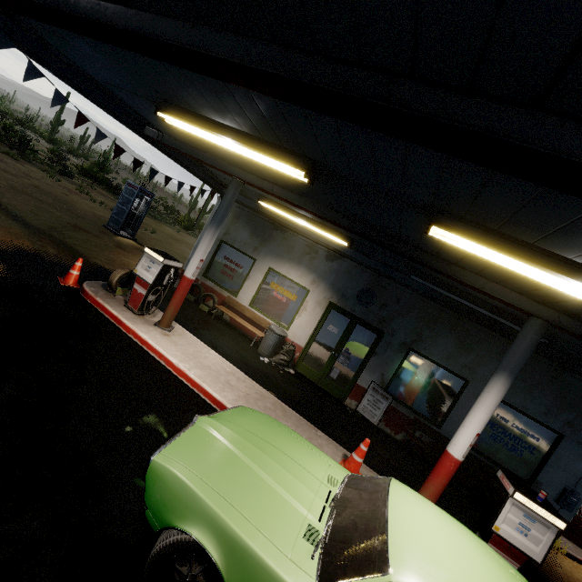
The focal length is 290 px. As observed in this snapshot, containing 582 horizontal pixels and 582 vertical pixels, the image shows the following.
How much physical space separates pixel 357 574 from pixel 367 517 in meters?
0.59

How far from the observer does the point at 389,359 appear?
8.67 m

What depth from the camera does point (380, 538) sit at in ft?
8.08

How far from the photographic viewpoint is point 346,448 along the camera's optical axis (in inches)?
255

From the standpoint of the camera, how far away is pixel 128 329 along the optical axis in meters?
6.25

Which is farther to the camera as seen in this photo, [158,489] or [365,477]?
[365,477]

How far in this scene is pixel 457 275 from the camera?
4.80 m

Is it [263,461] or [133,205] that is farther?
[133,205]

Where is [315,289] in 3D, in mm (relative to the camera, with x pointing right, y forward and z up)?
(796, 9617, 45)

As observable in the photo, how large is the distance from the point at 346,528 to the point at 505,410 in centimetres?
726

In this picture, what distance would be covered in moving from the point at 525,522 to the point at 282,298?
7.55 m

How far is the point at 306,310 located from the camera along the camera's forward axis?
9.66 meters

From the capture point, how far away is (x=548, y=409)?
24.1ft

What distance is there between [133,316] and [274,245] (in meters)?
5.16

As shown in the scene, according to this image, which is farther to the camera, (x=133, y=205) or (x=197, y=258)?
(x=133, y=205)

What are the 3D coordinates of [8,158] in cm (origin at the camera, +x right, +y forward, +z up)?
(-1821, 1877, 853)

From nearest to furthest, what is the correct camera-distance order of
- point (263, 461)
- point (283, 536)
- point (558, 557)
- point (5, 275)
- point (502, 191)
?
point (502, 191), point (283, 536), point (263, 461), point (5, 275), point (558, 557)

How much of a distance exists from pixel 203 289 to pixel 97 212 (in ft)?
40.2

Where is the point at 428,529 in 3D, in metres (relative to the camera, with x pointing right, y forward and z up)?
(1.28, 2.70, -2.21)

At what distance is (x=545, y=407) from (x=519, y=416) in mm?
603

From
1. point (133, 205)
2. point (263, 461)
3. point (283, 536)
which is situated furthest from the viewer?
point (133, 205)

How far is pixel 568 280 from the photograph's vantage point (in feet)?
9.45

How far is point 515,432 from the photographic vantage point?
7.57 meters
